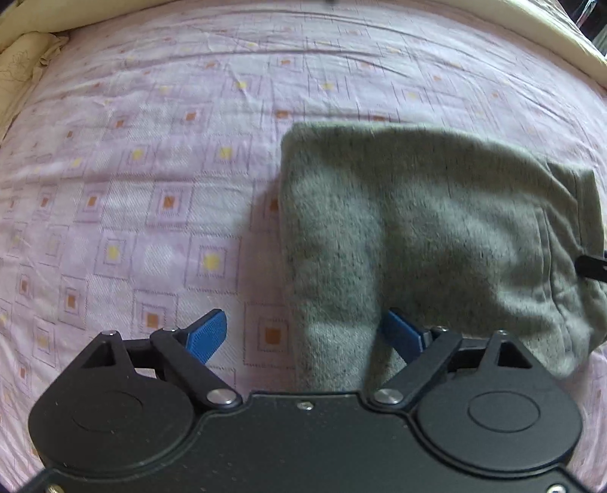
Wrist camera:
Am I right that the point at <143, 269> is closer to the camera than the point at <146, 92>, or not? Reply YES or NO. YES.
How much larger is the depth of the point at <110, 236> than that of the point at <364, 130>? Tell me briefly. Approximately 2.5 cm.
How far away does the point at <459, 112> sit from the point where this was shot? Tell me briefly. 22.7 cm, roughly.
